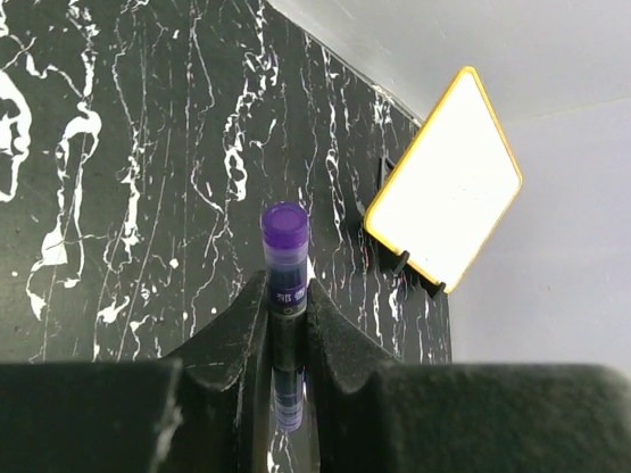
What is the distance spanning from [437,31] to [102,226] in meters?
0.46

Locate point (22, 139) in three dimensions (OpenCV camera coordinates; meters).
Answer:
(-0.150, -0.050, 0.218)

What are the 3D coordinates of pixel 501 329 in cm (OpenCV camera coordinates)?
(31.7, 15.8, 77.4)

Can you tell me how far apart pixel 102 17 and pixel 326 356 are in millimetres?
276

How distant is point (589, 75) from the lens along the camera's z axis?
656mm

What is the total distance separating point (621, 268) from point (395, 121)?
1.356ft

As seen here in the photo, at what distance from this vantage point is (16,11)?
222mm

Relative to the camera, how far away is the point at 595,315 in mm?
705

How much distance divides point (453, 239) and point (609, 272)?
28.0 centimetres

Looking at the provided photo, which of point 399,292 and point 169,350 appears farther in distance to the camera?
point 399,292

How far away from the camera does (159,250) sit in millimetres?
284

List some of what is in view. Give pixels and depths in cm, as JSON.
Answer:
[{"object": "purple-capped plastic marker pen", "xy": [285, 234], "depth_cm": 10.1}]

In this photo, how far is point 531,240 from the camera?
30.25 inches

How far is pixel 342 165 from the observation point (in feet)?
1.67

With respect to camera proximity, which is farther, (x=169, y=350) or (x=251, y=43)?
(x=251, y=43)

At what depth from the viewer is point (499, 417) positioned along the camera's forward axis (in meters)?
0.03

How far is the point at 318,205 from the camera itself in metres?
0.46
